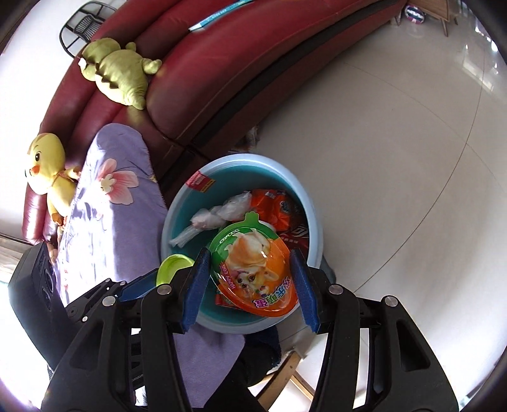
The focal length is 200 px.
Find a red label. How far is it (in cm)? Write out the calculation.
Pixel: (200, 181)
Edges: (190, 177), (209, 188)
Apparent span = sqrt((209 - 190)^2 + (188 - 177)^2) = 22 px
Real span ≈ 3.4 cm
Distance = focal length * real span / apparent span = 200 * 3.4 / 22 = 30.9 cm
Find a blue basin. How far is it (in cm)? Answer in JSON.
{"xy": [308, 204], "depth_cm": 19.3}
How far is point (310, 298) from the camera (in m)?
0.072
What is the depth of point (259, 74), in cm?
49.9
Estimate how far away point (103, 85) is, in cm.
50.0
